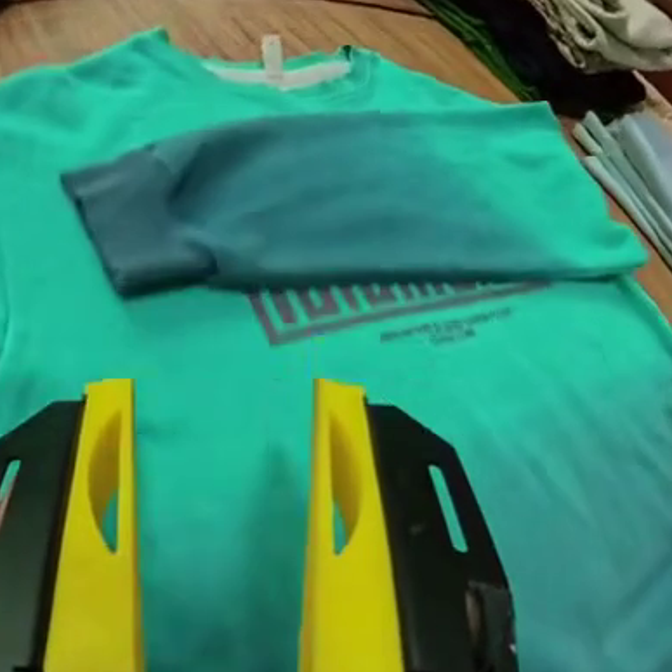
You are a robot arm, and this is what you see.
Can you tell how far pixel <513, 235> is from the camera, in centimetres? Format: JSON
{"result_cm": 41.5}
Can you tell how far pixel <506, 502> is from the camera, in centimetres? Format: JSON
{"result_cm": 27.9}
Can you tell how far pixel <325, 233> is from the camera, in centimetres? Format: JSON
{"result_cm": 32.1}
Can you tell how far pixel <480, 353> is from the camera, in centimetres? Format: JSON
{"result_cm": 34.0}
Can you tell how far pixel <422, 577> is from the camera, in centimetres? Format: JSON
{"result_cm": 7.7}
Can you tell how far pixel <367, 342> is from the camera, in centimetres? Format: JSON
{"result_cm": 30.4}
